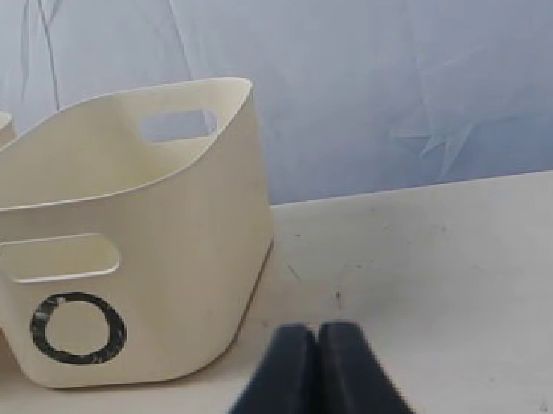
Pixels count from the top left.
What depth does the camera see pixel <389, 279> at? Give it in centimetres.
Somewhere near 57.1 cm.
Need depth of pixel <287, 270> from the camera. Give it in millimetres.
That's 615 mm.
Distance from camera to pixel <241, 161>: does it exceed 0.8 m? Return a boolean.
False
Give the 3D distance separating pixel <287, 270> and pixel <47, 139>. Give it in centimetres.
Close to 22.3 cm.
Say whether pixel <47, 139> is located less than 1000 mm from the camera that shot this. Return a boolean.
True
